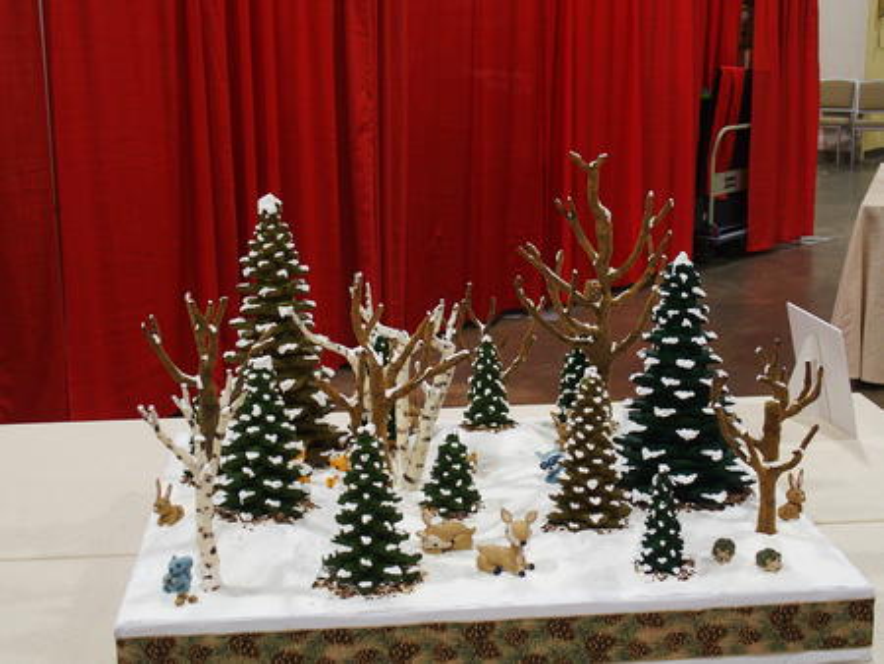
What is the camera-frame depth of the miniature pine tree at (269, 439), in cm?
182.8
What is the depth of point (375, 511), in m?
1.528
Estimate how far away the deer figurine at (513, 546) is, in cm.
164.4
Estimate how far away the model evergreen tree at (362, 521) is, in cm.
159.6
